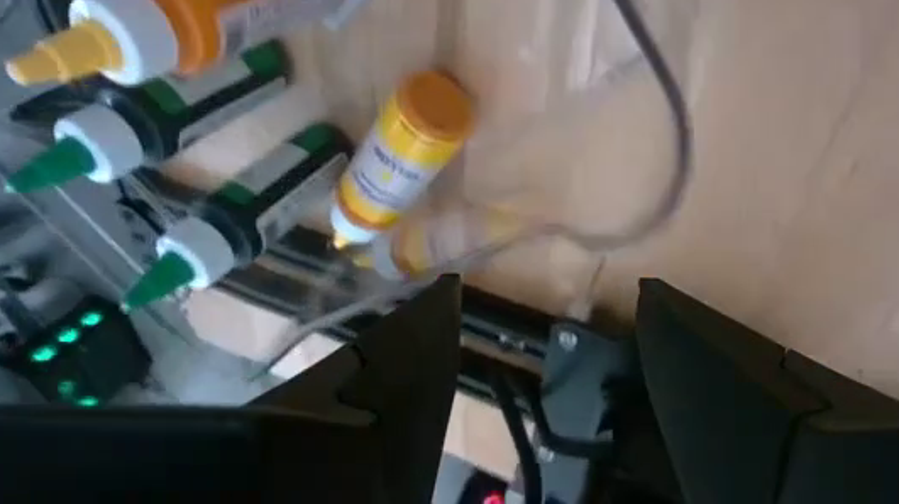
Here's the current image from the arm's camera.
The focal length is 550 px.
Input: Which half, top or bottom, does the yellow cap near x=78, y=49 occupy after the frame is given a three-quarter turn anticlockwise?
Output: top
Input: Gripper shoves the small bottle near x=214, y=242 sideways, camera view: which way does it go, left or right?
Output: left
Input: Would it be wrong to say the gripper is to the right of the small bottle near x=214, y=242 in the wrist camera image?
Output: no
